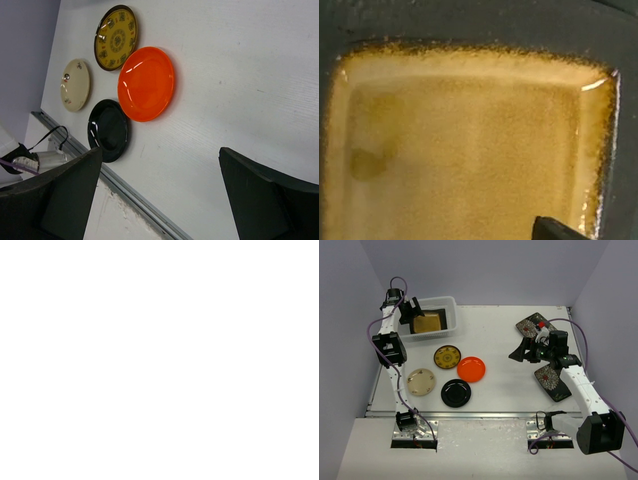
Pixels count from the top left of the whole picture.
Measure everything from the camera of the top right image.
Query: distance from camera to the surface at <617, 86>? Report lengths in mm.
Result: 203 mm
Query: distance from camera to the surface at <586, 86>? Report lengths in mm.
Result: 196 mm
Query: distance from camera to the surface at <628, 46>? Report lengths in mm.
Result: 201 mm
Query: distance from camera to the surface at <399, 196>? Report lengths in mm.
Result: 156 mm
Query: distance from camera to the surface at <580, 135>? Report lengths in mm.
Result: 202 mm
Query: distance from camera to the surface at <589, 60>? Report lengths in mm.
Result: 190 mm
